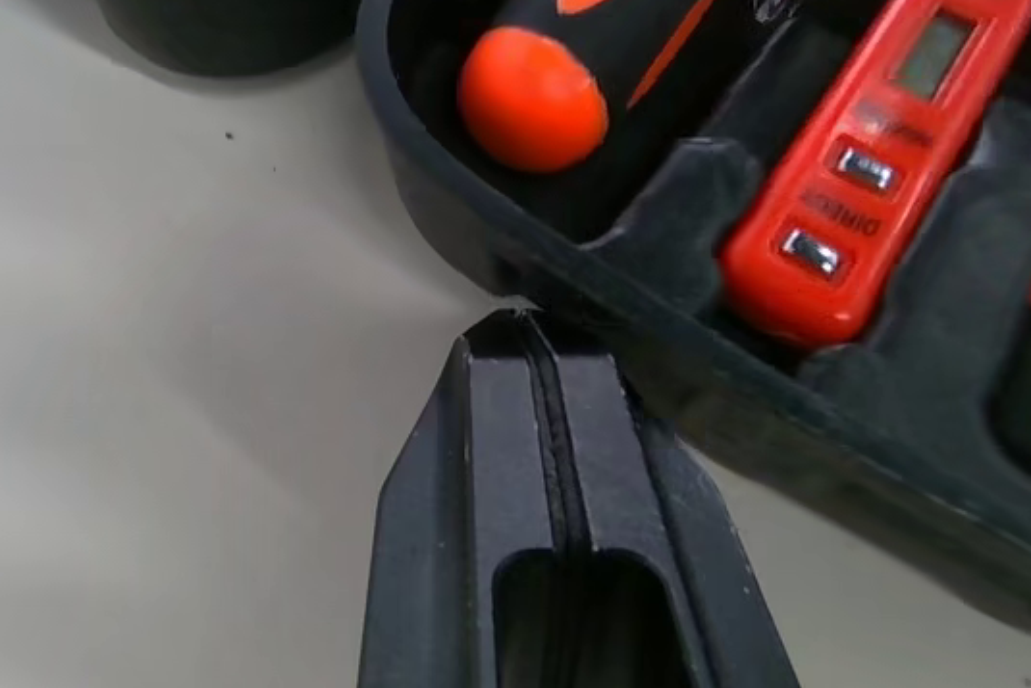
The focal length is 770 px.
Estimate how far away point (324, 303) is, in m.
0.112
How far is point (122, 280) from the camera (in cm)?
11.5
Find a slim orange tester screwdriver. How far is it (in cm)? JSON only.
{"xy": [812, 257], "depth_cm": 9.1}
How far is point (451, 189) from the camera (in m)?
0.086
